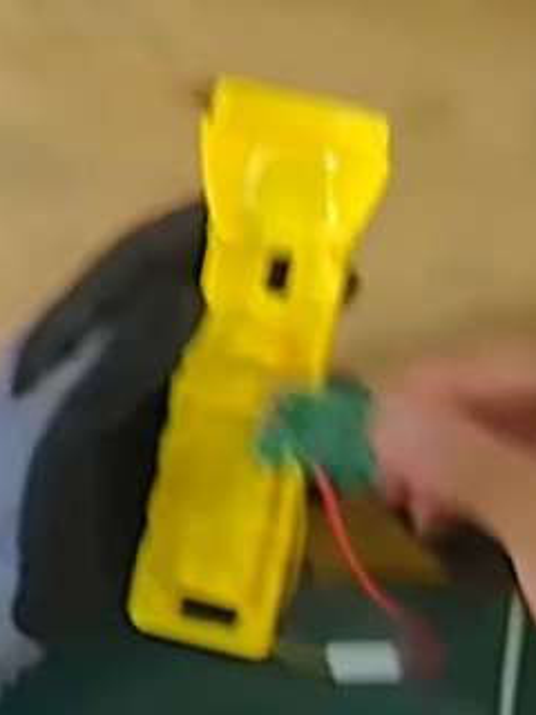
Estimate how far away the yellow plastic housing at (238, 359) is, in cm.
37.6
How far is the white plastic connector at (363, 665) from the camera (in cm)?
39.4
